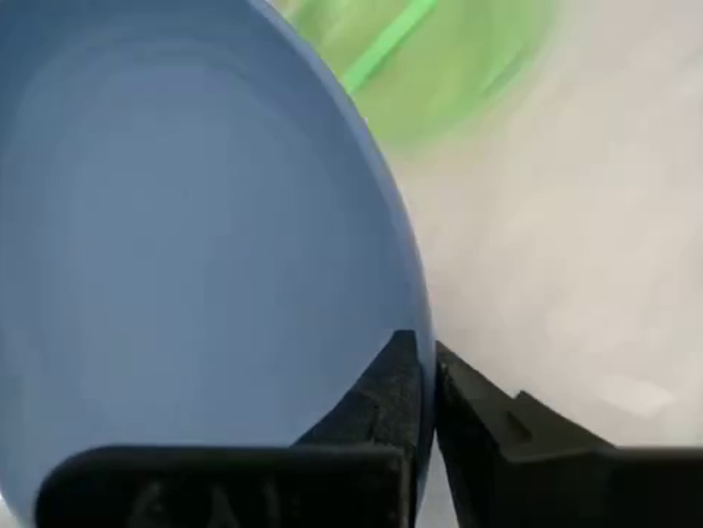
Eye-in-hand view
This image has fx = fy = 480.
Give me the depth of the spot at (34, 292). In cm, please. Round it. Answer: 17cm
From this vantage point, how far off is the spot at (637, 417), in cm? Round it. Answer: 16cm
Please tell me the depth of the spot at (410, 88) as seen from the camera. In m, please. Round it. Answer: 0.25m
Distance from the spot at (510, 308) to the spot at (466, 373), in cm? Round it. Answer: 12cm
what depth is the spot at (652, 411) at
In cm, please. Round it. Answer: 16cm
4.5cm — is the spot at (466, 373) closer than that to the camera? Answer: no
